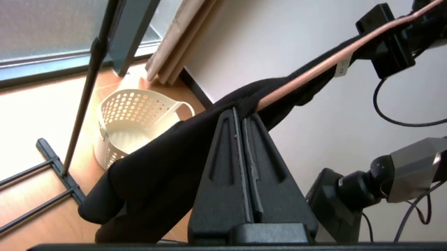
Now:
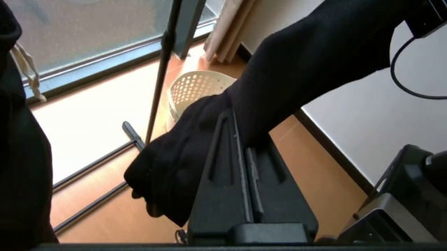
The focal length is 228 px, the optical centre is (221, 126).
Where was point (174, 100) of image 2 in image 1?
[106, 117]
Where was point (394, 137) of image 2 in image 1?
[317, 163]
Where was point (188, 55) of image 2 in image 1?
[128, 73]
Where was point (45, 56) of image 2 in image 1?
out of view
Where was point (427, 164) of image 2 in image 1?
[340, 185]
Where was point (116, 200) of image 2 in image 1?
[14, 236]
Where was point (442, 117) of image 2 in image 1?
[350, 147]
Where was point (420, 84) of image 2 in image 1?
[334, 118]
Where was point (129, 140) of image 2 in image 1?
[44, 160]
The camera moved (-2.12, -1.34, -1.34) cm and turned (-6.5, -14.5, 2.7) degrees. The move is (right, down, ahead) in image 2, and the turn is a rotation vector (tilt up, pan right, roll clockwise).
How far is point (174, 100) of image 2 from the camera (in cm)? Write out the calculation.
In image 1: (106, 117)
Lens distortion: small
Without the rotation = (106, 117) rotated by (6.5, 14.5, -2.7) degrees = (170, 96)
Shift in x = 170 - 174 = -4 px, too small to triangulate
Depth ≈ 125.0 cm
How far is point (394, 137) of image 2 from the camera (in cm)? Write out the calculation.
In image 1: (317, 163)
Lens distortion: small
Without the rotation = (317, 163) rotated by (6.5, 14.5, -2.7) degrees = (395, 134)
Shift in y = 134 - 137 = -3 px, too small to triangulate
Depth ≈ 132.6 cm
